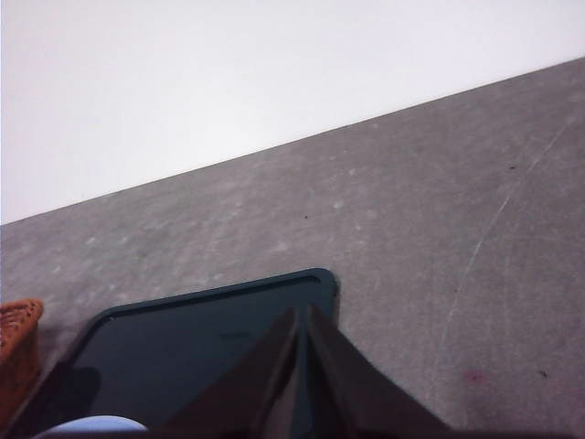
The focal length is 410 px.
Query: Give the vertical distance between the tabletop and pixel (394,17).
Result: 14.2 centimetres
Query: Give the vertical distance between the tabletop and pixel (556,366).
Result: 0.0 centimetres
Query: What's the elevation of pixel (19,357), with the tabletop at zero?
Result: 3.9 centimetres
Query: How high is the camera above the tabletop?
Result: 22.7 centimetres
